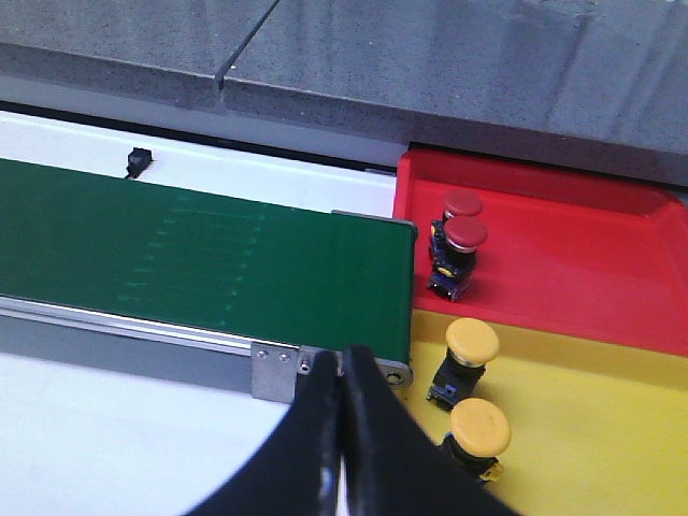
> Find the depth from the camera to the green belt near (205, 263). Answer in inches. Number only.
16.3
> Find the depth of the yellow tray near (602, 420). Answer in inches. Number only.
16.7
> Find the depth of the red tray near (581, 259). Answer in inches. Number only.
22.2
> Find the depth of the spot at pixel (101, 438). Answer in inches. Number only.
14.8
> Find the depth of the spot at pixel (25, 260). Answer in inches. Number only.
15.7
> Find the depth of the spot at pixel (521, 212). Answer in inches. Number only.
24.2
